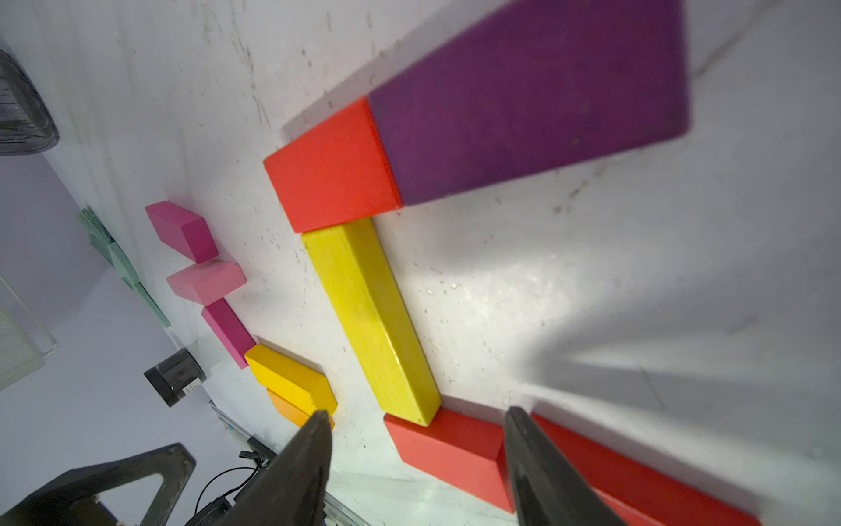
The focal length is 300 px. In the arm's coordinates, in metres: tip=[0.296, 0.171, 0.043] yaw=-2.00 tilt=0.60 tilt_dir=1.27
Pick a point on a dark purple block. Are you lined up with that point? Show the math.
Dark purple block: at (556, 86)
Where the gripper would land, going straight down: (462, 357)
Error right in the picture ≈ 0.018 m
Error up in the picture ≈ 0.091 m
Picture right, in the arm's axes = (cos(yaw), sin(yaw)) = (cos(-2.00), sin(-2.00)) = (-0.416, -0.909)
Picture up, in the arm's axes = (-sin(yaw), cos(yaw)) = (0.909, -0.416)
Move = error right × picture right + error up × picture up = 0.018 × (-0.416, -0.909) + 0.091 × (0.909, -0.416) = (0.075, -0.054) m
Target = tip + move = (0.296, 0.171) + (0.075, -0.054) = (0.371, 0.117) m
Length of the move = √(0.075² + (-0.054)²) = 0.092 m
Lined up (within 0.02 m)? 0.092 ≥ 0.02, so no
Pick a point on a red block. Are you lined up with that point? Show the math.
Red block: at (457, 450)
Where the gripper would land, going straight down: (462, 357)
Error right in the picture ≈ 0.008 m
Error up in the picture ≈ -0.033 m
Picture right, in the arm's axes = (cos(yaw), sin(yaw)) = (cos(-2.00), sin(-2.00)) = (-0.416, -0.909)
Picture up, in the arm's axes = (-sin(yaw), cos(yaw)) = (0.909, -0.416)
Move = error right × picture right + error up × picture up = 0.008 × (-0.416, -0.909) + (-0.033) × (0.909, -0.416) = (-0.033, 0.006) m
Target = tip + move = (0.296, 0.171) + (-0.033, 0.006) = (0.263, 0.177) m
Length of the move = √((-0.033)² + 0.006²) = 0.034 m
Lined up (within 0.02 m)? 0.034 ≥ 0.02, so no
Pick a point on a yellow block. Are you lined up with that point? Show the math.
Yellow block: at (343, 249)
Where the gripper would land, going straight down: (462, 357)
Error right in the picture ≈ -0.043 m
Error up in the picture ≈ 0.041 m
Picture right, in the arm's axes = (cos(yaw), sin(yaw)) = (cos(-2.00), sin(-2.00)) = (-0.416, -0.909)
Picture up, in the arm's axes = (-sin(yaw), cos(yaw)) = (0.909, -0.416)
Move = error right × picture right + error up × picture up = -0.043 × (-0.416, -0.909) + 0.041 × (0.909, -0.416) = (0.055, 0.022) m
Target = tip + move = (0.296, 0.171) + (0.055, 0.022) = (0.351, 0.193) m
Length of the move = √(0.055² + 0.022²) = 0.059 m
Lined up (within 0.02 m)? 0.059 ≥ 0.02, so no
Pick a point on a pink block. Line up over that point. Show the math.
Pink block: at (182, 229)
Where the gripper would land, going straight down: (462, 357)
Error right in the picture ≈ -0.197 m
Error up in the picture ≈ 0.007 m
Picture right, in the arm's axes = (cos(yaw), sin(yaw)) = (cos(-2.00), sin(-2.00)) = (-0.416, -0.909)
Picture up, in the arm's axes = (-sin(yaw), cos(yaw)) = (0.909, -0.416)
Move = error right × picture right + error up × picture up = -0.197 × (-0.416, -0.909) + 0.007 × (0.909, -0.416) = (0.088, 0.176) m
Target = tip + move = (0.296, 0.171) + (0.088, 0.176) = (0.384, 0.347) m
Length of the move = √(0.088² + 0.176²) = 0.197 m
Lined up before the move (within 0.02 m)? 0.197 ≥ 0.02, so no
